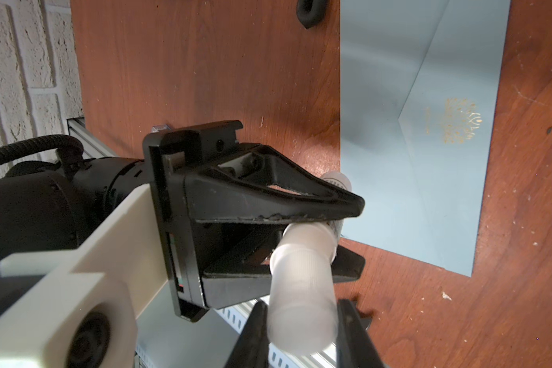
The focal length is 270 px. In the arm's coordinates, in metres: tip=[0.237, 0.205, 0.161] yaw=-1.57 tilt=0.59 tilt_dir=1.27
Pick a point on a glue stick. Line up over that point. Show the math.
Glue stick: pixel (304, 260)
Where the gripper would land: (298, 315)
Error right in the image: about -0.004 m
Error up in the image: about 0.014 m
Image right, in the arm's axes = (cos(yaw), sin(yaw)) = (cos(-1.57), sin(-1.57)) = (0.001, -1.000)
Image up, in the arm's axes = (-sin(yaw), cos(yaw)) = (1.000, 0.001)
Move = error right * image right + error up * image up = -0.004 * (0.001, -1.000) + 0.014 * (1.000, 0.001) = (0.014, 0.004) m
Goal = tip + move = (0.237, 0.205) + (0.014, 0.004) = (0.251, 0.209) m
Distance to move = sqrt(0.014^2 + 0.004^2) = 0.015 m
Lined up already (within 0.02 m)? 0.015 < 0.02, so yes
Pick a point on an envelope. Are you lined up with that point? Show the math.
Envelope: pixel (390, 55)
Where the gripper would land: (298, 315)
Error right in the image: about -0.017 m, ignoring height (the point only appears right of the landing spot because of the viewpoint)
Error up in the image: about 0.090 m
Image right, in the arm's axes = (cos(yaw), sin(yaw)) = (cos(-1.57), sin(-1.57)) = (0.001, -1.000)
Image up, in the arm's axes = (-sin(yaw), cos(yaw)) = (1.000, 0.001)
Move = error right * image right + error up * image up = -0.017 * (0.001, -1.000) + 0.090 * (1.000, 0.001) = (0.090, 0.017) m
Goal = tip + move = (0.237, 0.205) + (0.090, 0.017) = (0.327, 0.222) m
Distance to move = sqrt(0.090^2 + 0.017^2) = 0.092 m
Lined up (within 0.02 m)? 0.092 >= 0.02, so no
